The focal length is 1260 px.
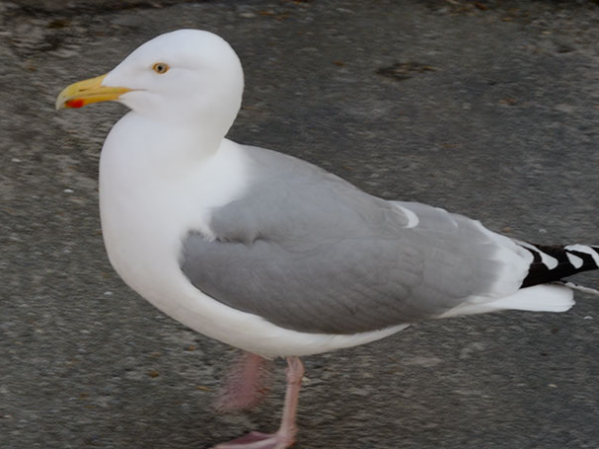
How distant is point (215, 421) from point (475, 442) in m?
0.68

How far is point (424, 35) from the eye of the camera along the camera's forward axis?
518 cm

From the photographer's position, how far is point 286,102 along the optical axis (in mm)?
4700

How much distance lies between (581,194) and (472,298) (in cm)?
129

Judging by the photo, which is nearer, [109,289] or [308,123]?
[109,289]

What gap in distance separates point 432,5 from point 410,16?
0.16 metres

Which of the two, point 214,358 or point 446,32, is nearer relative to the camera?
point 214,358

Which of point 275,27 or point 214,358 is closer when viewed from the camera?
point 214,358

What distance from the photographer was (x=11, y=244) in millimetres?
3852

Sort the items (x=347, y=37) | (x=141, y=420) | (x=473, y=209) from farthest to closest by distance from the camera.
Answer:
1. (x=347, y=37)
2. (x=473, y=209)
3. (x=141, y=420)

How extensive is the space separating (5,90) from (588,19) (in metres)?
2.45

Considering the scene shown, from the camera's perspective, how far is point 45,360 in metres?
3.42

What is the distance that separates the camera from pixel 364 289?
3.07m

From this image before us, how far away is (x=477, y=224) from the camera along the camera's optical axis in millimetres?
3325

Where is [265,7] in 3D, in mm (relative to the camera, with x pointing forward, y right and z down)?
(5281, -141, -908)

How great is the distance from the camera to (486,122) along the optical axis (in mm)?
4692

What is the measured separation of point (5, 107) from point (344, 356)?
166 centimetres

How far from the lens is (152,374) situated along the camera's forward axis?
3447mm

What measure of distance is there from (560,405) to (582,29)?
2305 mm

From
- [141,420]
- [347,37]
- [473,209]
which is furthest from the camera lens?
[347,37]

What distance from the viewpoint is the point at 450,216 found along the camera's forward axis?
3314 mm

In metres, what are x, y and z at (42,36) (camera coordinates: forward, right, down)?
(4.92, -1.01, -0.74)

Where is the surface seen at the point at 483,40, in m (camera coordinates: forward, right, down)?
(5.18, 0.74, -0.74)
